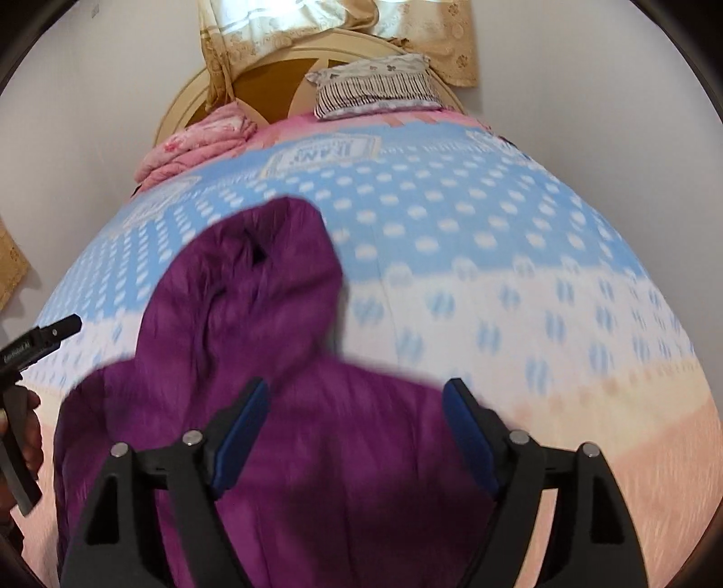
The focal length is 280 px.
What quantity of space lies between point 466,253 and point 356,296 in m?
0.142

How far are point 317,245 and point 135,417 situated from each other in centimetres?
25.1

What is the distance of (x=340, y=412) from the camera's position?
0.607 ft

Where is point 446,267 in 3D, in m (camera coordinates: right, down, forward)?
(0.105, -0.046, 0.296)

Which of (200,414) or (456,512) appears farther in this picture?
(200,414)

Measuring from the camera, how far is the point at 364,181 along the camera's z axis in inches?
18.43

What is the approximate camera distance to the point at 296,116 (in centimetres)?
112.4

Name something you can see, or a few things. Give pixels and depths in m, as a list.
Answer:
- jacket [253, 344]: 0.218 m

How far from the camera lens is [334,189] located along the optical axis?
461 mm

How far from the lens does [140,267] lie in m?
0.409

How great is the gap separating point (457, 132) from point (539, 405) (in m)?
0.790

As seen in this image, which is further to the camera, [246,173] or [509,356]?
[246,173]

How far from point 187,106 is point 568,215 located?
67.51 inches

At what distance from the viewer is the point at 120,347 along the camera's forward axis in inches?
10.97

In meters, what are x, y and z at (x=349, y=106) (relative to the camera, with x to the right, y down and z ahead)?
(-0.014, -0.836, 0.931)

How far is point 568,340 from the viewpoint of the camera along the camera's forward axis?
20.6 centimetres

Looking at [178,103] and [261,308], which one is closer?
[261,308]

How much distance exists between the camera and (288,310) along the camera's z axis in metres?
0.233
